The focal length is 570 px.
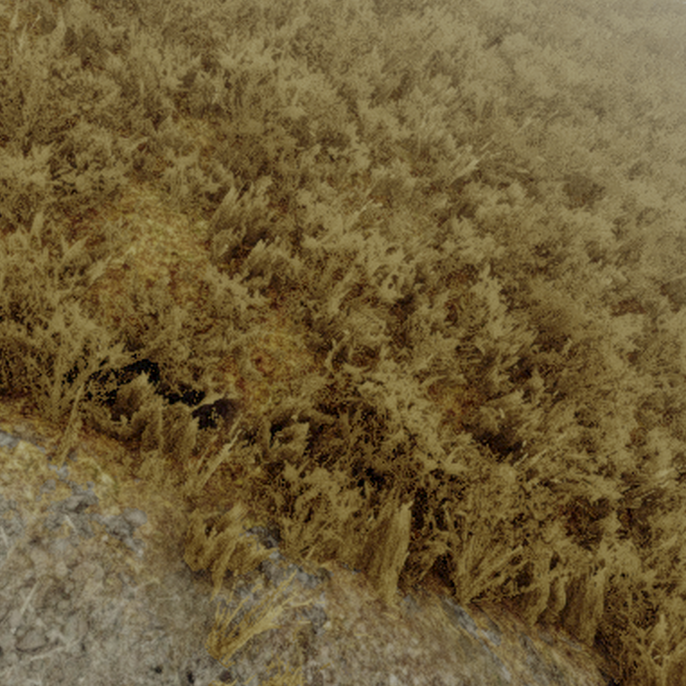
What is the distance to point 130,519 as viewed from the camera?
2.46 m

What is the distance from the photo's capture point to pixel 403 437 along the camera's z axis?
3.15 metres

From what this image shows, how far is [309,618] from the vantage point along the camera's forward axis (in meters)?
2.53

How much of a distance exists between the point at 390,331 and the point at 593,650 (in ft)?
7.48

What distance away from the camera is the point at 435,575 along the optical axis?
328cm

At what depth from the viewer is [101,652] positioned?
2.11 metres

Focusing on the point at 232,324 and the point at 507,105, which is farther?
the point at 507,105

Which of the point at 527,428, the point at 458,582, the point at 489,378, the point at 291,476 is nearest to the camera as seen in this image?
the point at 291,476

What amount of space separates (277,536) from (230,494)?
0.33m

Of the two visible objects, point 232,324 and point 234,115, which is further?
point 234,115

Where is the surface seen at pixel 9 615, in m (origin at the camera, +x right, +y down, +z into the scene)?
(-1.12, 0.91, 2.04)

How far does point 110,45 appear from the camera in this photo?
12.6 ft

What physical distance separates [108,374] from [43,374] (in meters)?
0.48

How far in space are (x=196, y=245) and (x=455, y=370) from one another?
1.92 m

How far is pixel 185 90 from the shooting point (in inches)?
158

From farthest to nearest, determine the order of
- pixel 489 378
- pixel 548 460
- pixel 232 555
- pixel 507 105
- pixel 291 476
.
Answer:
pixel 507 105
pixel 489 378
pixel 548 460
pixel 291 476
pixel 232 555

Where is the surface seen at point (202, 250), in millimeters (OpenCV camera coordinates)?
(-906, -608, 3718)

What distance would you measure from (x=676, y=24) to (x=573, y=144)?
7086 mm

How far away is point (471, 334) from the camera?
4176mm

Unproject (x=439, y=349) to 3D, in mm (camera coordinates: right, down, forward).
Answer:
(633, 32, 3746)

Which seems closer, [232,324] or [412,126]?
[232,324]

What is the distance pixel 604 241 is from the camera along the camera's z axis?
5.20 meters

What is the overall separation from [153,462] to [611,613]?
2.76m
